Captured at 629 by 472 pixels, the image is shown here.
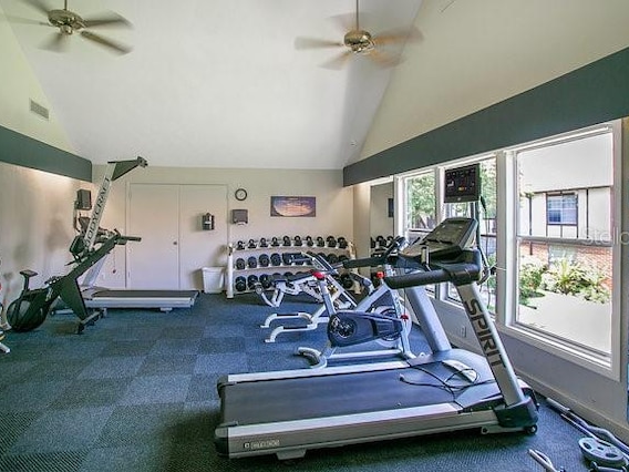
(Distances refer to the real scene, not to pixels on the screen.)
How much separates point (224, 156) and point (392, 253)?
520cm

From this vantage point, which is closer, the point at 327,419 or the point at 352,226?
the point at 327,419

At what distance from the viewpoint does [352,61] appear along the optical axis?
5.43 m

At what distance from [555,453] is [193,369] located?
10.2 ft

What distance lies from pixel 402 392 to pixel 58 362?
11.5ft

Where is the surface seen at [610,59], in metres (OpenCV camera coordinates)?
(1.90, -1.13, 2.42)

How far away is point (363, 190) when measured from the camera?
7592mm

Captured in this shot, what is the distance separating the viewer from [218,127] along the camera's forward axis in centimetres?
678

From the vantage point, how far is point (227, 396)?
2.82 meters

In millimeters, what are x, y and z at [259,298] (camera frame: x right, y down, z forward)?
(-1011, 1163, 7289)

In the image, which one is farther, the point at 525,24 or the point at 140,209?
the point at 140,209

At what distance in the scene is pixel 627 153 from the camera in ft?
7.98

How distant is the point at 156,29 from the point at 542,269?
17.0 feet

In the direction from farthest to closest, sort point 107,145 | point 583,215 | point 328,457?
point 107,145, point 583,215, point 328,457

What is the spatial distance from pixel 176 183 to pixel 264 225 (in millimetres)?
1898

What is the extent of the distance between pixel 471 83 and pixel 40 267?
6.56 meters

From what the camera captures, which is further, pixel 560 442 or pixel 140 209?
pixel 140 209

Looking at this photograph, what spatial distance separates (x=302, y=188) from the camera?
8.17m

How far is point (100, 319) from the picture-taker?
5867mm

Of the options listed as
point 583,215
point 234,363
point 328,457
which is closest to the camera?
point 328,457

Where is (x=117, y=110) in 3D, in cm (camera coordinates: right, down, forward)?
(-311, -199, 631)

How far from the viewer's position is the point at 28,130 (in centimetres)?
559

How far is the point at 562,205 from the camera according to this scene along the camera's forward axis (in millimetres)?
3256
